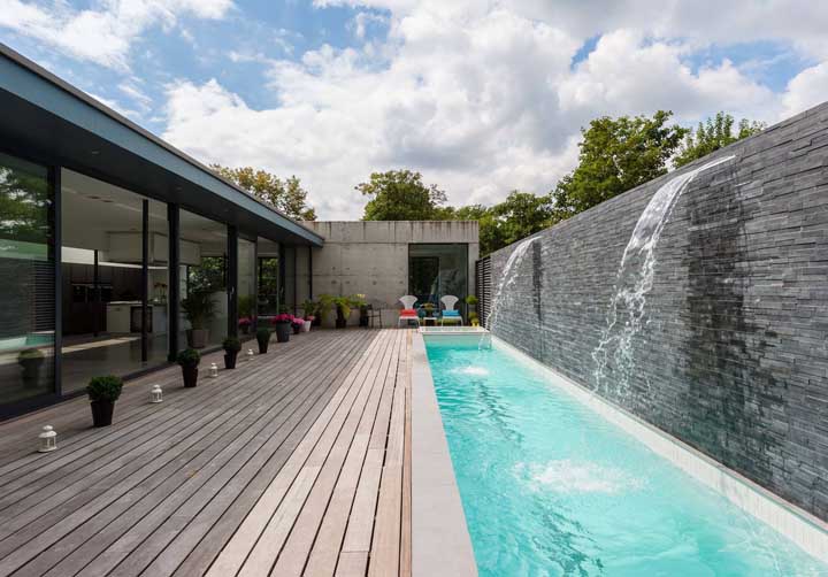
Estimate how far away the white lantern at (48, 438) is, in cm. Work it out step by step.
Edge pixels: (47, 425), (47, 452)
Real span: about 17.9 cm
Span in the image = 452 - 425 = 27 px
Focal length: about 440 px
Depth = focal length * real span / span in the image = 440 * 17.9 / 27 = 291.7 cm
